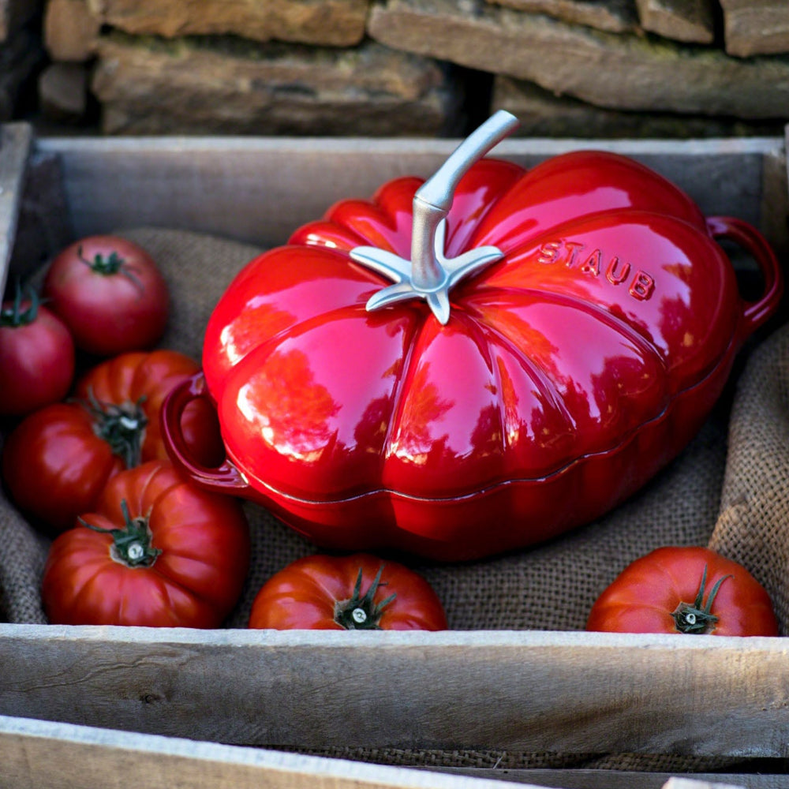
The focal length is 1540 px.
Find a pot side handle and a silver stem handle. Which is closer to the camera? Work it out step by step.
Pot side handle: pixel (762, 262), depth ≈ 80.7 cm
Silver stem handle: pixel (444, 195), depth ≈ 69.3 cm
Comparison: 69.3 < 80.7
Closer to the camera: silver stem handle
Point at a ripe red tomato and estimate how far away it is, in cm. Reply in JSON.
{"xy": [149, 555], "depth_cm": 74.6}
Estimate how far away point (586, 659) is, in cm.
64.5
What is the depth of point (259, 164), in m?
0.913
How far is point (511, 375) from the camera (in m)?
0.705
